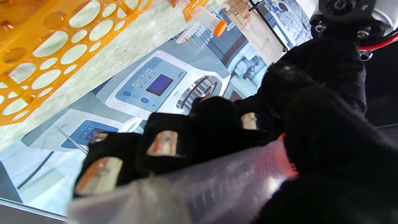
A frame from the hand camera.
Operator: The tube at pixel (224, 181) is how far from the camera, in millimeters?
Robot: 65
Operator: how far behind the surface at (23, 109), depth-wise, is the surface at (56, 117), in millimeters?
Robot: 329
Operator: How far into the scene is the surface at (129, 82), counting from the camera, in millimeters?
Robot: 687
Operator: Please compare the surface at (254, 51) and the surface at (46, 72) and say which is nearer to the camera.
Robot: surface at (46, 72)
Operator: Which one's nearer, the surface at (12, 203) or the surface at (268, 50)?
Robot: surface at (12, 203)
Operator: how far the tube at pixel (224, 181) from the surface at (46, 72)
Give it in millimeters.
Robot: 193
